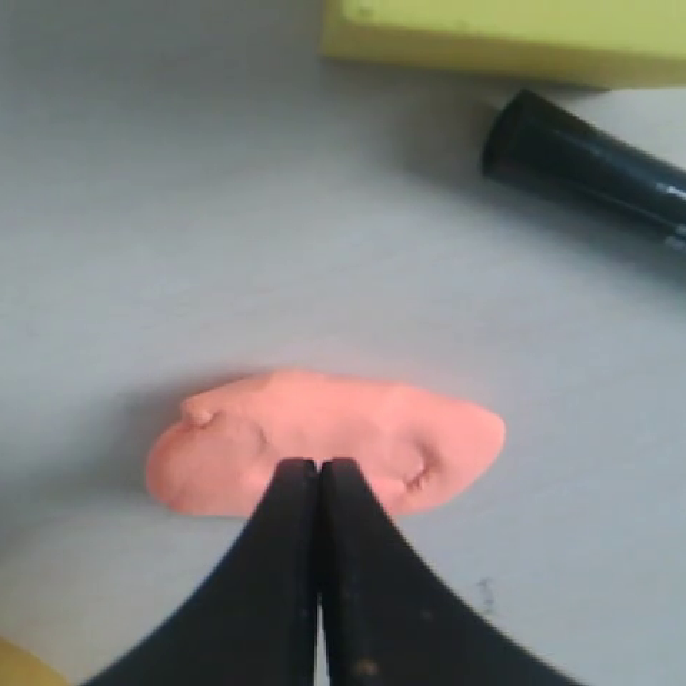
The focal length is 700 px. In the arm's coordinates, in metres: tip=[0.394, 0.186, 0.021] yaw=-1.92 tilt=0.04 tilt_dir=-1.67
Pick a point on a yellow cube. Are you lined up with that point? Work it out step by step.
Yellow cube: at (608, 43)
Where the gripper would land: (313, 436)
Error right in the image ≈ 0.030 m
Error up in the image ≈ 0.075 m
Image right, in the arm's axes = (cos(yaw), sin(yaw)) = (cos(-1.92), sin(-1.92)) = (-0.342, -0.940)
Image up, in the arm's axes = (-sin(yaw), cos(yaw)) = (0.940, -0.342)
Move = error right × image right + error up × image up = 0.030 × (-0.342, -0.940) + 0.075 × (0.940, -0.342) = (0.060, -0.054) m
New position = tip + move = (0.394, 0.186) + (0.060, -0.054) = (0.454, 0.132) m
Length of the move = √(0.060² + (-0.054)²) = 0.081 m
Lined up (within 0.02 m)? 0.081 ≥ 0.02, so no
